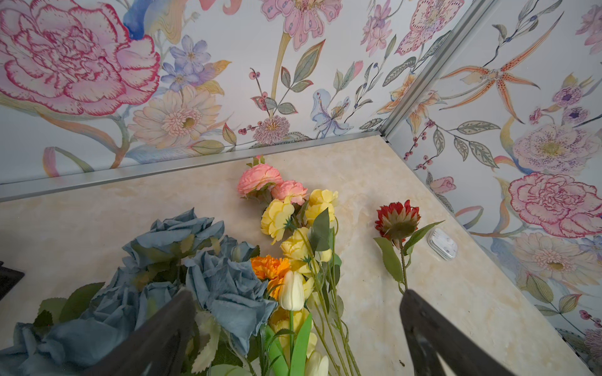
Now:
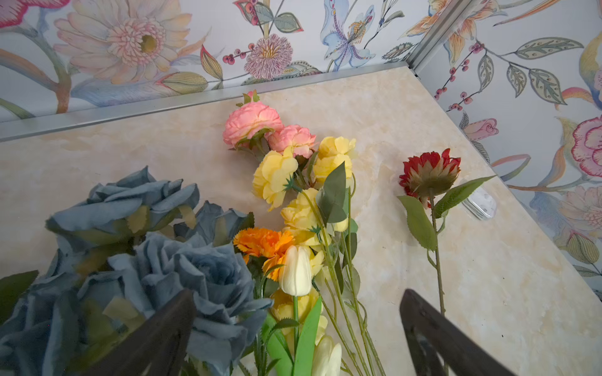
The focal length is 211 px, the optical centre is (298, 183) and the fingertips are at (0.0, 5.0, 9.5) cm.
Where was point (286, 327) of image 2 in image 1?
[283, 335]
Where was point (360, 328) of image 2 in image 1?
[343, 342]
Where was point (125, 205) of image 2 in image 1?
[181, 232]
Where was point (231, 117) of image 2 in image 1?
[245, 174]
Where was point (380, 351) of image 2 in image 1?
[361, 369]
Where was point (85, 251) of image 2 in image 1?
[143, 267]
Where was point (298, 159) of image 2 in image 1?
[294, 205]
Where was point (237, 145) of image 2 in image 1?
[247, 195]
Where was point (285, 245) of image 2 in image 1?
[284, 270]
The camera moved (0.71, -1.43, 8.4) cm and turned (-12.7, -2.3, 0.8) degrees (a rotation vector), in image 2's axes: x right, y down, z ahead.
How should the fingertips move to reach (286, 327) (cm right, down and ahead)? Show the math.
Same point in image 1: (283, 335)
Lens distortion: small
Without the rotation = (283, 335) rotated by (12.7, 2.3, -0.8) degrees = (294, 273)
Parallax in y = 273 − 327 = -54 px
Pixels from centre = 273 − 183 = 90 px
Depth = (focal length × move down − pixels from centre × move ahead) / parallax = (211 × (-1.43) − 90 × 8.4) / (-54) = (-301.73 − 756) / (-54) = -1057.73 / (-54) = 19.6 cm
Right of the camera ≈ -1.1 cm
Down from the camera ≈ 12.6 cm
Offset = (right, down, depth) − fingertips = (-1.1, 12.6, 19.6) − (0.0, 5.0, 9.5) = (-1.1, 7.6, 10.1) cm
If I closed now, would that point be between the fingertips? no
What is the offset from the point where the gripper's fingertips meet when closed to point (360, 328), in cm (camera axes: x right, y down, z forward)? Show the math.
Same point in image 1: (343, 342)
Lens distortion: small
Without the rotation = (343, 342) rotated by (12.7, 2.3, -0.8) degrees = (347, 279)
Parallax in y = 279 − 328 = -49 px
Pixels from centre = 279 − 183 = 96 px
Depth = (focal length × move down − pixels from centre × move ahead) / parallax = (211 × (-1.43) − 96 × 8.4) / (-49) = (-301.73 − 806.4) / (-49) = -1108.13 / (-49) = 22.6 cm
Right of the camera ≈ 6.7 cm
Down from the camera ≈ 14.5 cm
Offset = (right, down, depth) − fingertips = (6.7, 14.5, 22.6) − (0.0, 5.0, 9.5) = (6.7, 9.5, 13.1) cm
If I closed now, would that point be between the fingertips? no
